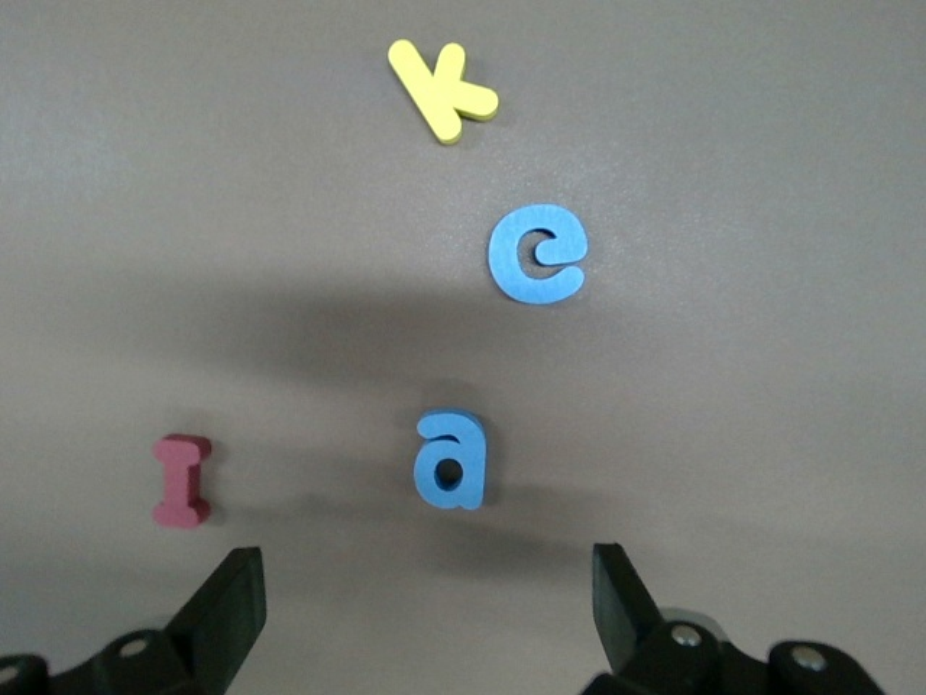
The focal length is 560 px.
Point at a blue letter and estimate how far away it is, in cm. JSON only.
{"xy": [567, 246], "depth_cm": 17.3}
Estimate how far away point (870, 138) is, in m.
0.171
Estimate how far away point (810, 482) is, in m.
0.187
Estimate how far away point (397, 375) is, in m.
0.189
